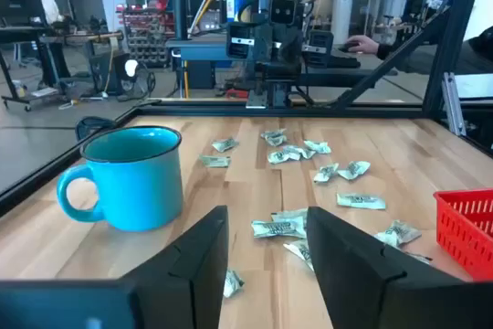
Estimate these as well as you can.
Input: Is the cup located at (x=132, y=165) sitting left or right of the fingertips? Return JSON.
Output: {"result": "left"}
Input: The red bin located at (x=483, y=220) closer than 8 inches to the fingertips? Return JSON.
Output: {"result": false}
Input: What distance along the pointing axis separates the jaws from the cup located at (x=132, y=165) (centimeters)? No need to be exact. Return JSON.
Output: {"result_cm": 19}
